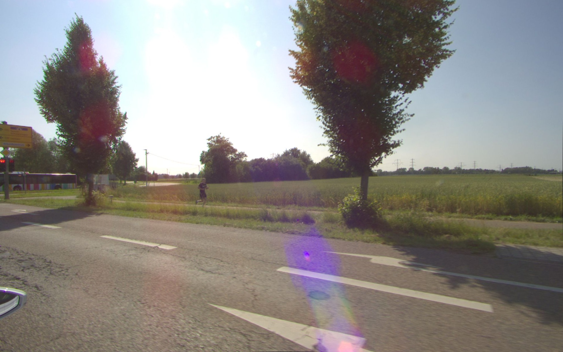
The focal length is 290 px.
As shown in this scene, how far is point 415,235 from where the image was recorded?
8.70 m

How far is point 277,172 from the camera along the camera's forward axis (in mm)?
71090

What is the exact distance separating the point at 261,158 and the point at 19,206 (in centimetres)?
5352

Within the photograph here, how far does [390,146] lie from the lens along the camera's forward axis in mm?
9852

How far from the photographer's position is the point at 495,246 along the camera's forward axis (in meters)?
6.90

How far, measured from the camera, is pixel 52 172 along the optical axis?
48388 mm

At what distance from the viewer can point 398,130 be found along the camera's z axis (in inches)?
394

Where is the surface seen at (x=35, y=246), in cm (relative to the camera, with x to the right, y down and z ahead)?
(-573, 147, 670)

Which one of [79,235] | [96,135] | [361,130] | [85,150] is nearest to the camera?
[79,235]

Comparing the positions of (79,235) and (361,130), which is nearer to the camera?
(79,235)

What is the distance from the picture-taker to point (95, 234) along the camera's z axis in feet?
27.5

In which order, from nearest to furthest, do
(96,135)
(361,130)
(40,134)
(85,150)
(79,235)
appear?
(79,235) → (361,130) → (85,150) → (96,135) → (40,134)

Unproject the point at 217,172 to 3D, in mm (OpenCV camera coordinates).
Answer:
(-12904, -1679, 57913)

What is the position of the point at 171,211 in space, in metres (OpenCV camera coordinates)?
(-5.98, 1.56, 15.61)

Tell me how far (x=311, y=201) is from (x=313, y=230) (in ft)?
26.1

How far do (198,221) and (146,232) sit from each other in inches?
104

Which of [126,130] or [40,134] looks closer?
[126,130]

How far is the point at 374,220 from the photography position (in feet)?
31.4

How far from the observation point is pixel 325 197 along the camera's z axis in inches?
663

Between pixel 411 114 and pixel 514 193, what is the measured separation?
668 cm

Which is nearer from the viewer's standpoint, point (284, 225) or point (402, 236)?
point (402, 236)

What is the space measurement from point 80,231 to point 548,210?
17044 mm

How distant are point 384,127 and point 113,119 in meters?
17.8
